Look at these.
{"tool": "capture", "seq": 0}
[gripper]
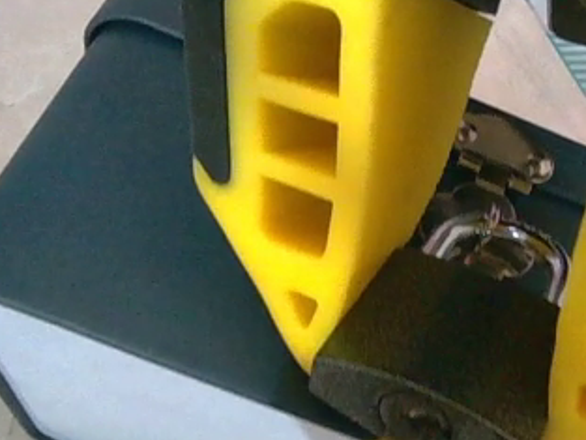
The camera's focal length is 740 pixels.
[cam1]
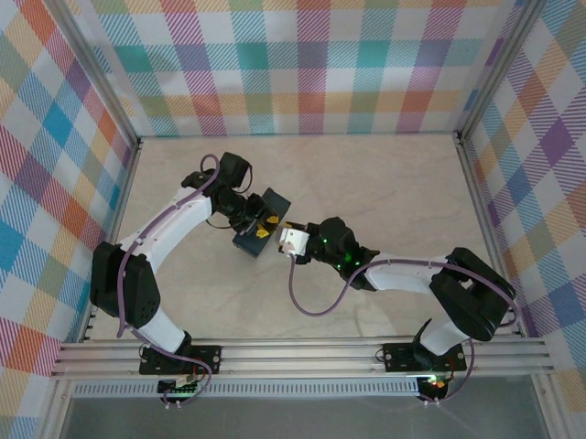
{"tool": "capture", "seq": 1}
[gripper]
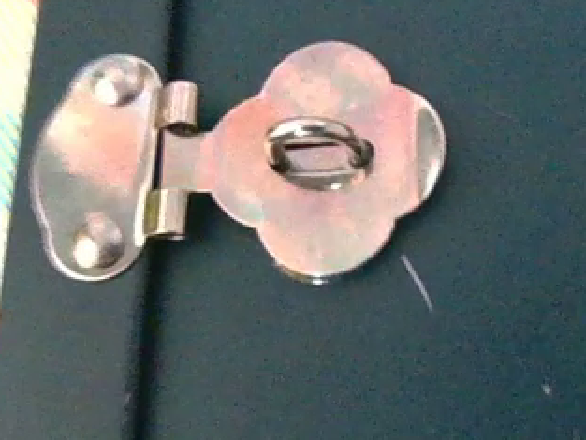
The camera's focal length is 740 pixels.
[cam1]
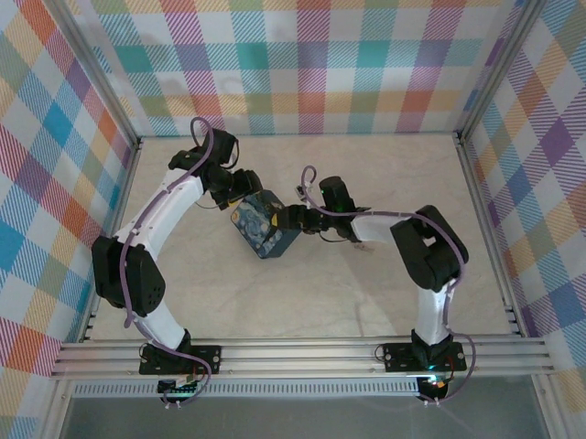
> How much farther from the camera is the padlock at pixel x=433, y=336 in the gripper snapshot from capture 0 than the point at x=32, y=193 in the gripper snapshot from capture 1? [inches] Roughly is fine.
1
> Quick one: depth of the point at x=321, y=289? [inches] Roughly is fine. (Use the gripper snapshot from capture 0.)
4
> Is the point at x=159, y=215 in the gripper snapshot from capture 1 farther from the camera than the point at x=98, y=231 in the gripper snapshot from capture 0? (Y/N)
N.
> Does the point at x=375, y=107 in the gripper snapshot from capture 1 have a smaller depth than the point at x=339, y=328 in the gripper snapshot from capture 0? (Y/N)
Y.
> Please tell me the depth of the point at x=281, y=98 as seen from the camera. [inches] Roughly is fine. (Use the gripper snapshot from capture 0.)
3
